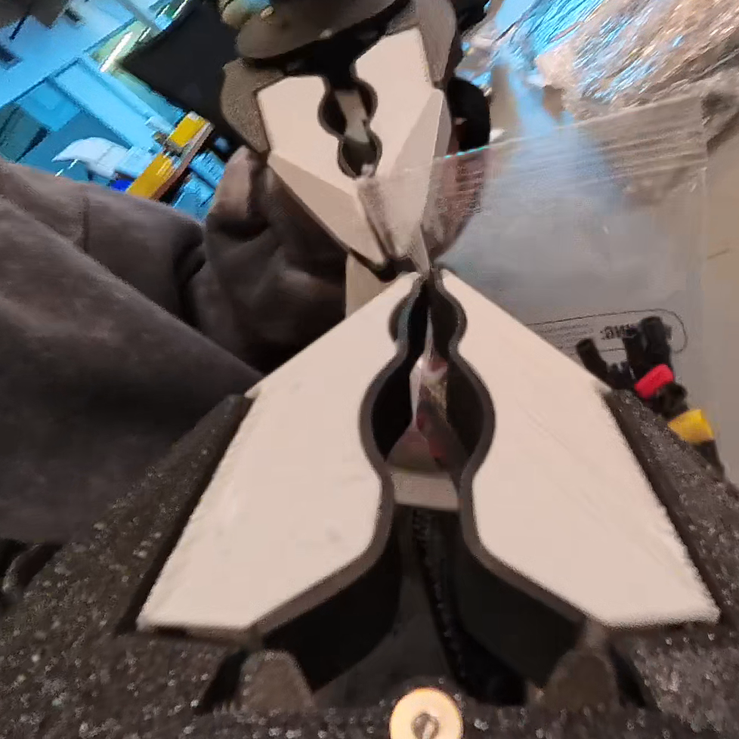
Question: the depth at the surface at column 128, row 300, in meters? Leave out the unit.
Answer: 0.340

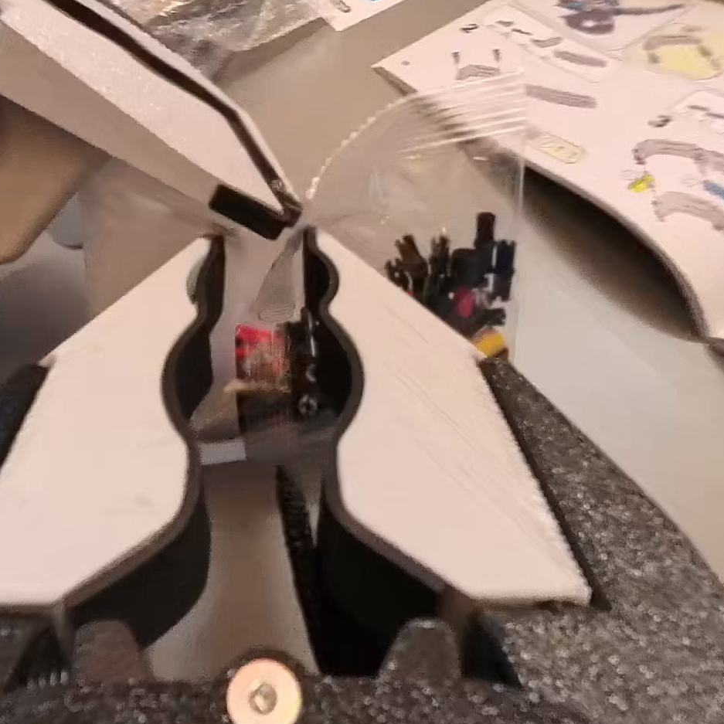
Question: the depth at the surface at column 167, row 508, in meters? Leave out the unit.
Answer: 0.071

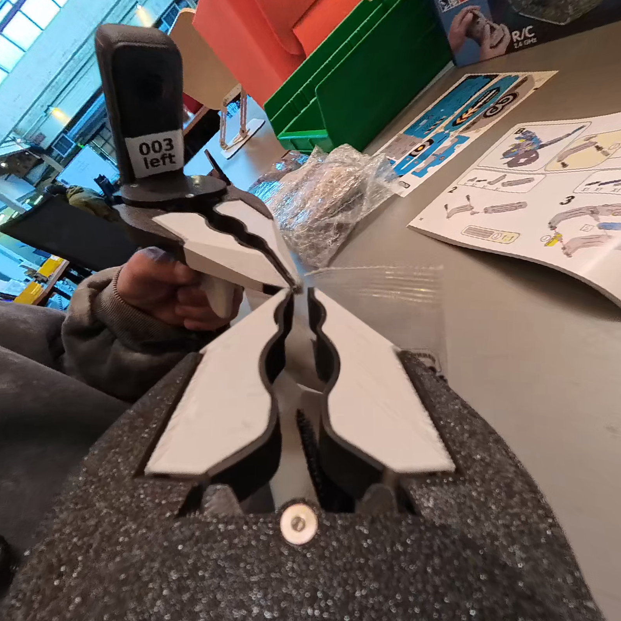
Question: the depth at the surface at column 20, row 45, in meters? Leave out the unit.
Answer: 4.600

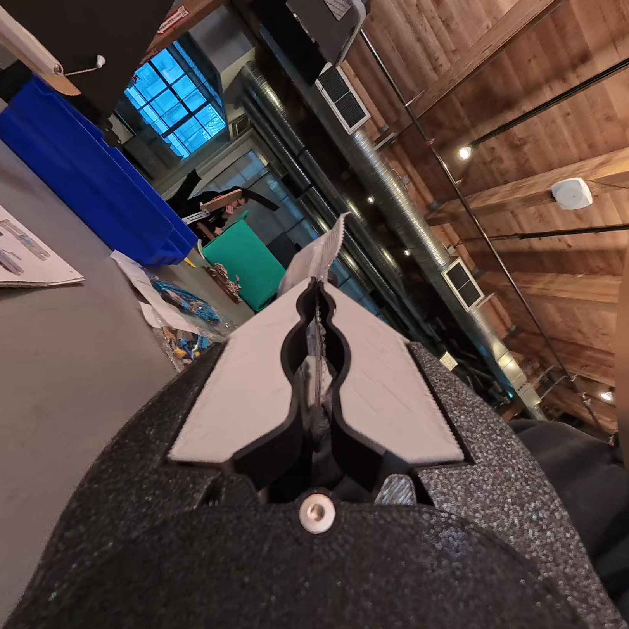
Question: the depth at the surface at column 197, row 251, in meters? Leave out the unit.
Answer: 1.493

